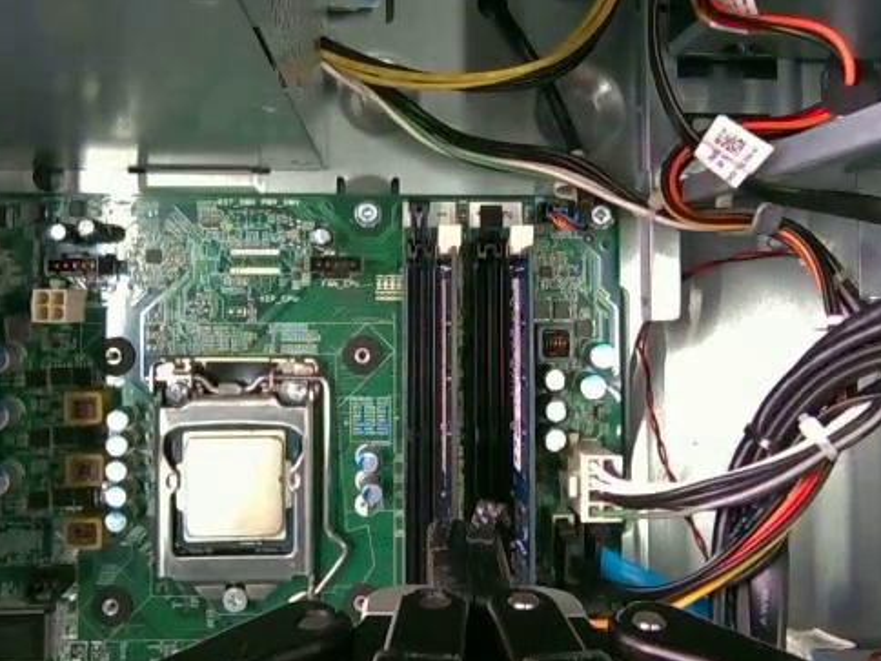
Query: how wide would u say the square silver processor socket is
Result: Around 3.0 cm
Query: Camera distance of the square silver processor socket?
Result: Around 21.3 cm
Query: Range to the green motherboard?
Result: Around 21.6 cm
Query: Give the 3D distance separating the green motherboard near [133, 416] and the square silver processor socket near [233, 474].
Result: Around 3.5 cm
